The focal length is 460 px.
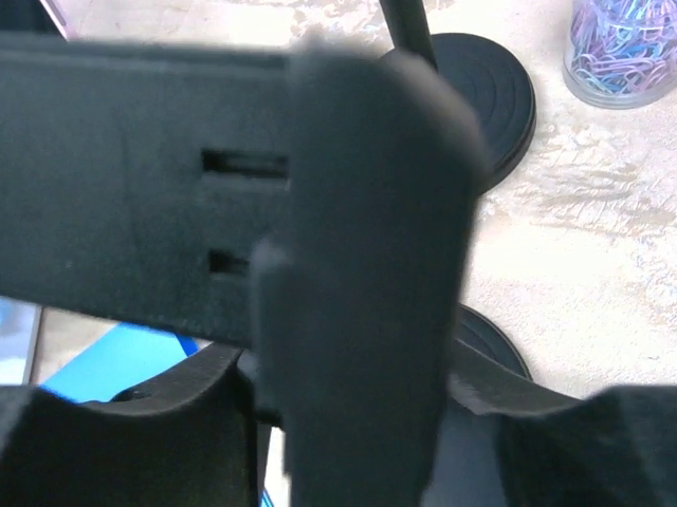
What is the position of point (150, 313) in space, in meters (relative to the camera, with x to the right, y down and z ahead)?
(-0.020, 0.006, 0.049)

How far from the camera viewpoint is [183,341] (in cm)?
26.9

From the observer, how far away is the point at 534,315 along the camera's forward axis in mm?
219

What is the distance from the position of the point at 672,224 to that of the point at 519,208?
0.068 m

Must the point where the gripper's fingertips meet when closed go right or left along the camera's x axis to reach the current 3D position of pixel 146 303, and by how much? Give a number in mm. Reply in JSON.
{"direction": "left", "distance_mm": 20}

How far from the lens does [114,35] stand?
428 millimetres

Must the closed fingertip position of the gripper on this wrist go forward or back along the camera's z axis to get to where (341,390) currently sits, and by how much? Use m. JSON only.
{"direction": "back", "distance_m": 0.095}

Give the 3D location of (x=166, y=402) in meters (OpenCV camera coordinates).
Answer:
(-0.025, 0.022, 0.066)

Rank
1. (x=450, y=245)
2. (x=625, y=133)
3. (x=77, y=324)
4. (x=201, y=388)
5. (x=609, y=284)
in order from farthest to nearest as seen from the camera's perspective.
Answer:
(x=77, y=324), (x=625, y=133), (x=609, y=284), (x=201, y=388), (x=450, y=245)

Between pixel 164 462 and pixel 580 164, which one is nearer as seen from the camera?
pixel 164 462

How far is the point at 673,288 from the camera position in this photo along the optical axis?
0.664 ft

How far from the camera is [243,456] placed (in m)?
0.095

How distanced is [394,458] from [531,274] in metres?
0.188

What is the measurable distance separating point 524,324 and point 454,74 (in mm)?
146

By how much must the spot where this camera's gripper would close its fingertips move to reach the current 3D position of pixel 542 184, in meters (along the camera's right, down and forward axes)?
(0.107, -0.054, 0.090)

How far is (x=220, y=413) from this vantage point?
0.254 feet

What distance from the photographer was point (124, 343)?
0.276 metres

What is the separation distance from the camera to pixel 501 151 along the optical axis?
0.240m

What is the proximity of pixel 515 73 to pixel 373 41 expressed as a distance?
4.22 inches

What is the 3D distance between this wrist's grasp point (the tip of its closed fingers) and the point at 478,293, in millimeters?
109

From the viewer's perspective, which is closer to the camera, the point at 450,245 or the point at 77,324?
the point at 450,245

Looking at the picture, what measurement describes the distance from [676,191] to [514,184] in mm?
74

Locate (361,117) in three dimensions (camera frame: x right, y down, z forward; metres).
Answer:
(0.002, -0.011, 0.038)

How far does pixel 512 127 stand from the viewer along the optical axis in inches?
9.53

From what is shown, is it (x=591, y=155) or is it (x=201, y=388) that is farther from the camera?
(x=591, y=155)

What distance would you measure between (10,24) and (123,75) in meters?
0.341

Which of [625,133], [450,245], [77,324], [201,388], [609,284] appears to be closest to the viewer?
[450,245]
